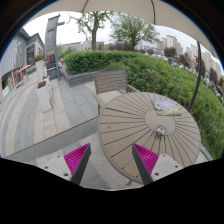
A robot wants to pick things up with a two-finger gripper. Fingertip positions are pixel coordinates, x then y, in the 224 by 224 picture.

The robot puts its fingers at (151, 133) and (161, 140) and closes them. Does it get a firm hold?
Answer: No

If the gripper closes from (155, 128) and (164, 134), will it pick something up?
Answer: Yes

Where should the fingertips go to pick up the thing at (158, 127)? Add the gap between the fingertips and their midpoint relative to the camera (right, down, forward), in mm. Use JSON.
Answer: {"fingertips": [[155, 128], [165, 134]], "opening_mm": 80, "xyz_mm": [292, 118, 461]}

